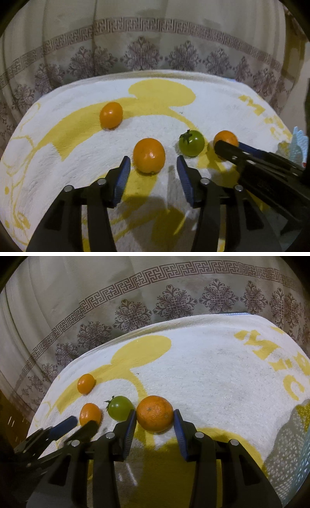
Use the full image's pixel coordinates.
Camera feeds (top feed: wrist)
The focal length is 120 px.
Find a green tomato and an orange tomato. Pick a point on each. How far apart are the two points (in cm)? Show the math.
Green tomato: at (192, 143), depth ≈ 13.8 cm
Orange tomato: at (149, 155), depth ≈ 12.4 cm
Gap in the image plane ≈ 5.2 cm
Depth gap = 13.8 − 12.4 = 1.4 cm
Distance = √(gap in the image plane² + depth gap²) = √(5.2² + 1.4²) = 5.4 cm
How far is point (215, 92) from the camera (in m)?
0.275
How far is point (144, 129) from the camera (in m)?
0.181
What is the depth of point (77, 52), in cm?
27.6
